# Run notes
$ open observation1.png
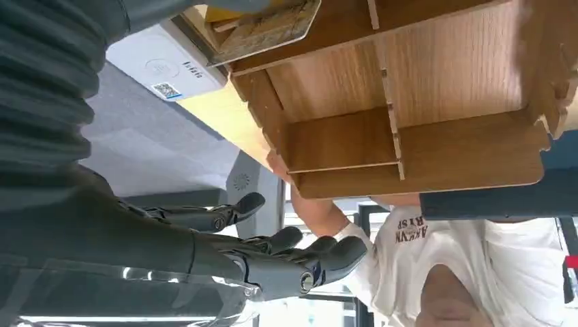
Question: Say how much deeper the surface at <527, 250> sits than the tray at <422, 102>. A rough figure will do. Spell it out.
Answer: Thirty-one centimetres.

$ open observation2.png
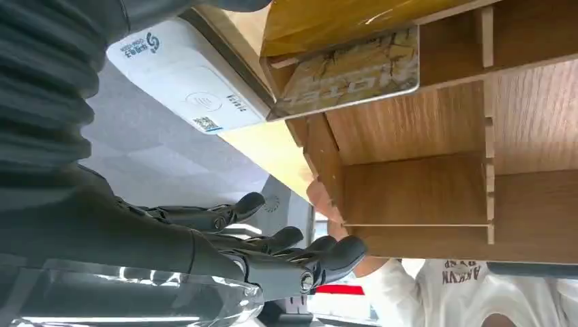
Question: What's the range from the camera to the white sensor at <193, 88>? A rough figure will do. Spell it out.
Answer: Twenty-four centimetres.

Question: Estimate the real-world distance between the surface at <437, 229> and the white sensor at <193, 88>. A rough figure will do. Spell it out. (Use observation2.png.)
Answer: Twenty-two centimetres.

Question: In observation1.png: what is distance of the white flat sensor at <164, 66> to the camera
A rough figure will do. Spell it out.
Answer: Twenty-eight centimetres.

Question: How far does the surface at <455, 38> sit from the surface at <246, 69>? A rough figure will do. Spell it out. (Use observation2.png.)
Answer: Fifteen centimetres.

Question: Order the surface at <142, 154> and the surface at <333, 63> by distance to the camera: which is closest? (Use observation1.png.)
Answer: The surface at <333, 63>.

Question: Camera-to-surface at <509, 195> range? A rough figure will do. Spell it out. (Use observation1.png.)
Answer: Forty-three centimetres.

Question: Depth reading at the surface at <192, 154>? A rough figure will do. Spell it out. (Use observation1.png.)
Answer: Two hundred forty-four centimetres.

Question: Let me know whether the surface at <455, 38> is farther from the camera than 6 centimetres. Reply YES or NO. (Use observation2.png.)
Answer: YES.

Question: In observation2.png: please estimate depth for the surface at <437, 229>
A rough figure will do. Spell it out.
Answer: Twenty-two centimetres.

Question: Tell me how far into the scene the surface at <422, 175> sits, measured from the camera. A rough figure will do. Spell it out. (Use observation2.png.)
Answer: Twenty-two centimetres.

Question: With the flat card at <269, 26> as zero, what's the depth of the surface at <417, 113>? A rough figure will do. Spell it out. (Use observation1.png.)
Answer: Ten centimetres.

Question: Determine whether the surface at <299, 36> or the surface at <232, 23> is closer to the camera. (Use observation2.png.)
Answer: The surface at <299, 36>.

